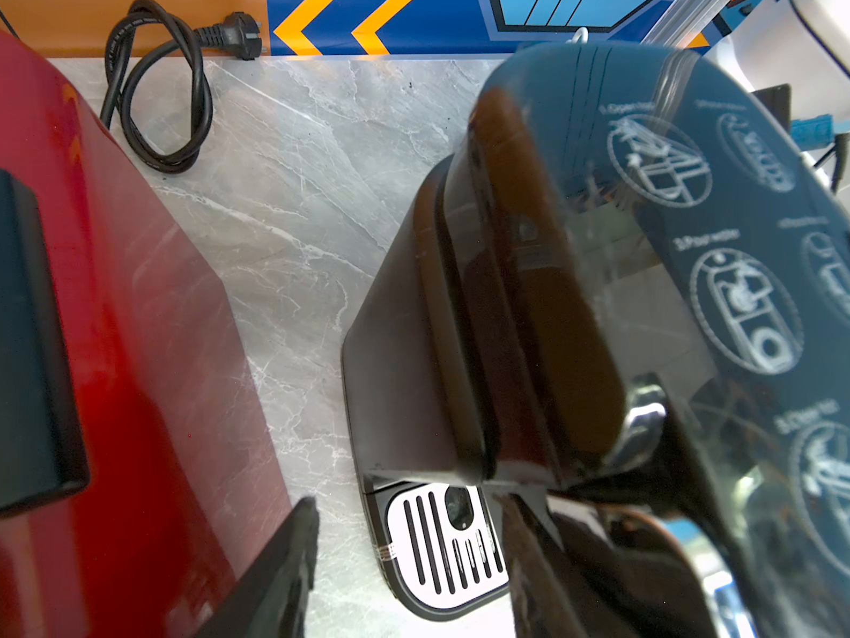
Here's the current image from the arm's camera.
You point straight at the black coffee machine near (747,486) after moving 51mm right and 41mm up.
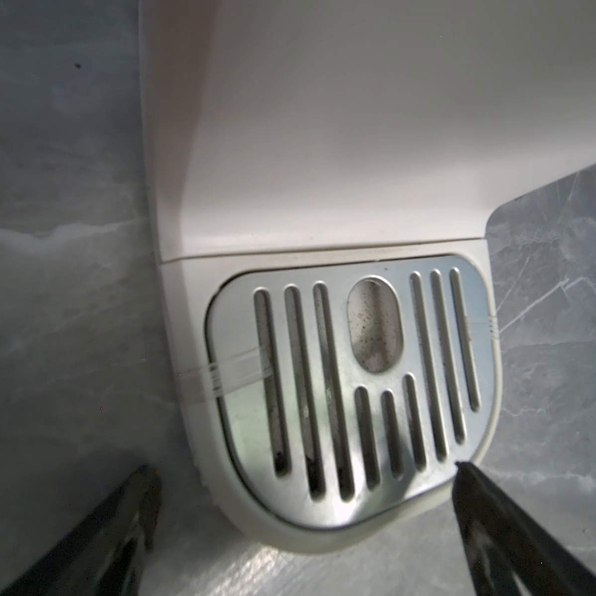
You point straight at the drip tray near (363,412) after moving 17mm right and 11mm up.
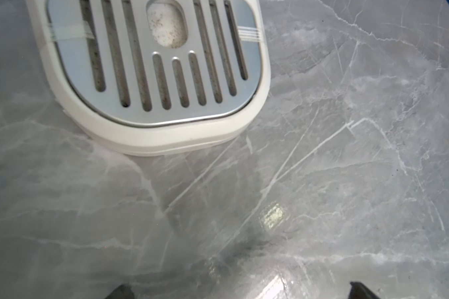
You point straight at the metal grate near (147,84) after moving 47mm left and 74mm up.
